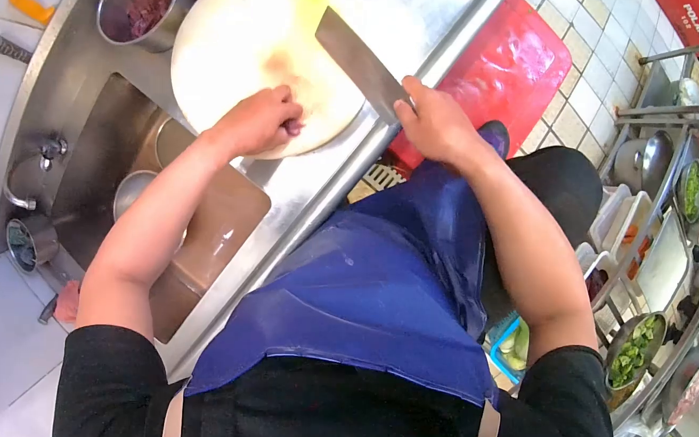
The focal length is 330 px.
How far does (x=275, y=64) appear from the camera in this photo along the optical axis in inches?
19.66

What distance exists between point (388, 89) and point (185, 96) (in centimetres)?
35.2

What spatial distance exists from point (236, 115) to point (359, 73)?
188mm

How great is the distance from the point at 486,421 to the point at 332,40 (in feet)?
1.605

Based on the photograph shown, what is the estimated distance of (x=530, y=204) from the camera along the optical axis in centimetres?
33.0

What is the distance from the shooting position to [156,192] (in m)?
0.342

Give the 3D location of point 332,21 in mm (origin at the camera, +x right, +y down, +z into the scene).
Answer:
(-16, -284, 414)

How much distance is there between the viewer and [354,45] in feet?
1.381

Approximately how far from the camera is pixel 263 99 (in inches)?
17.61

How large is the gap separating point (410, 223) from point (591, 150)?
1507mm

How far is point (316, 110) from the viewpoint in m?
0.519

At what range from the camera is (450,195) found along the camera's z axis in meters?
0.495

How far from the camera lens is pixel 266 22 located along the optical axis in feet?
1.553

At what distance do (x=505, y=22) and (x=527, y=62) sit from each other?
0.135 meters

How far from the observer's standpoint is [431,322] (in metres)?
0.311

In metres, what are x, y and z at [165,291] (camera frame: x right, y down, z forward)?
(-0.548, 0.228, 0.864)

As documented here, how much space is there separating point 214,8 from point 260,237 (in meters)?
0.460

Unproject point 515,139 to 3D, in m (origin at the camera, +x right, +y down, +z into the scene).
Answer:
(0.483, -0.218, 0.838)
